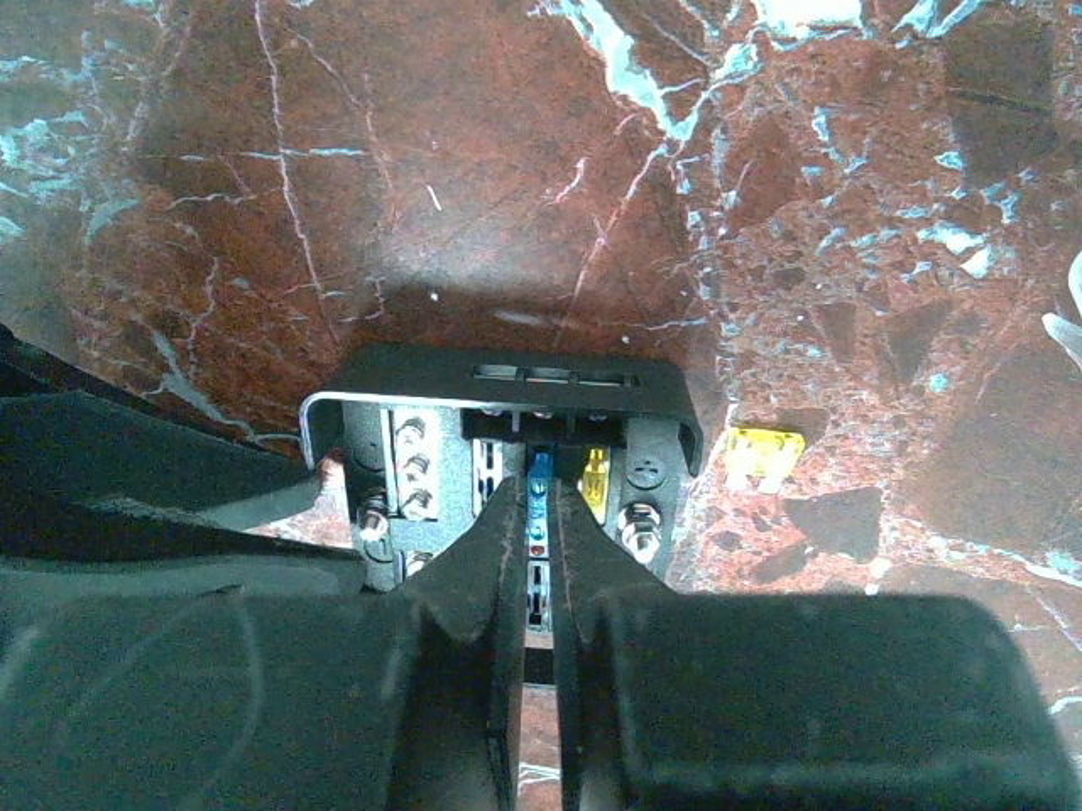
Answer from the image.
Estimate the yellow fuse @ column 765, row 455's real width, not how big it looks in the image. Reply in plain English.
I'd put it at 1.8 centimeters.
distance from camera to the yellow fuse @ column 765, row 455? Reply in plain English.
Somewhere near 17.4 centimeters.
